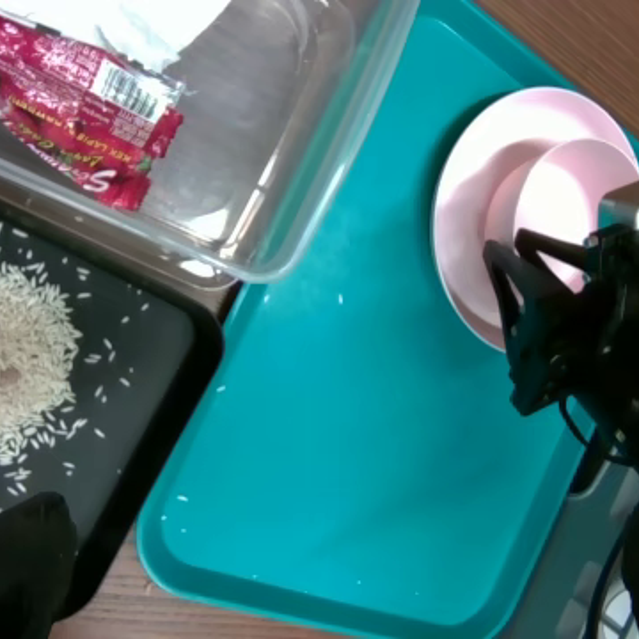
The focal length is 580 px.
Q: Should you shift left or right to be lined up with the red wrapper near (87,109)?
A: Left
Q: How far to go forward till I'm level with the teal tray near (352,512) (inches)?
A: 9.1 inches
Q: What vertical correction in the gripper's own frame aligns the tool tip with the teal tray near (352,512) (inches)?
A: 8.8 inches down
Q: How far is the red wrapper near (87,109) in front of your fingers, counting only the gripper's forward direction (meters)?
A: 0.218 meters
